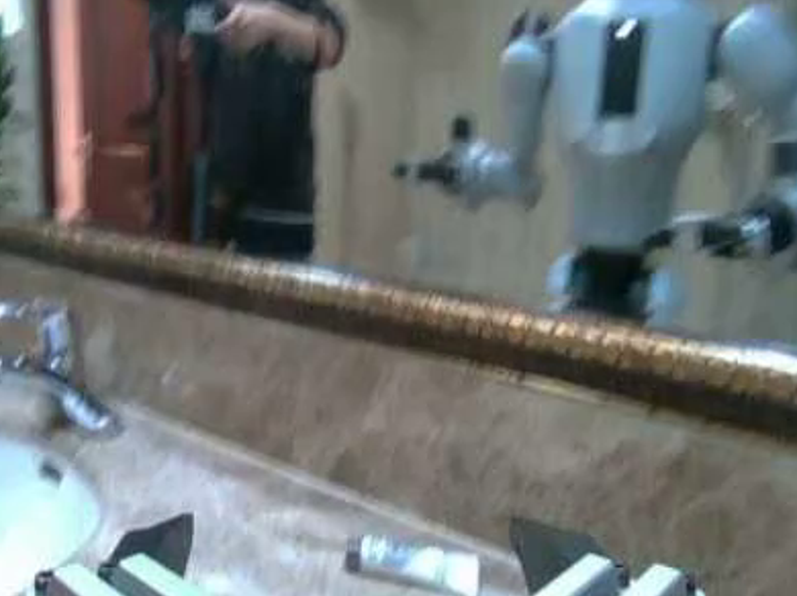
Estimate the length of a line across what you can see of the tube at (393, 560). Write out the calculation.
Physical span ≈ 11.9 cm
Opposite edges: (346, 551), (478, 577)
Span in pixels = √((478 − 346)² + (577 − 551)²) = 135 px
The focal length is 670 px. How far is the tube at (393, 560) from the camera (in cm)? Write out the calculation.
Distance from the camera = focal length × physical span / span in pixels = 670 × 11.9 / 135 = 59.1 cm
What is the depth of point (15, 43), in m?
1.815
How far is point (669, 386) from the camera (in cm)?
52.6
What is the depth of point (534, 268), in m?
2.942
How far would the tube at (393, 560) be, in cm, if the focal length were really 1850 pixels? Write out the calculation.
Distance from the camera = focal length × physical span / span in pixels = 1850 × 11.9 / 135 = 163.1 cm
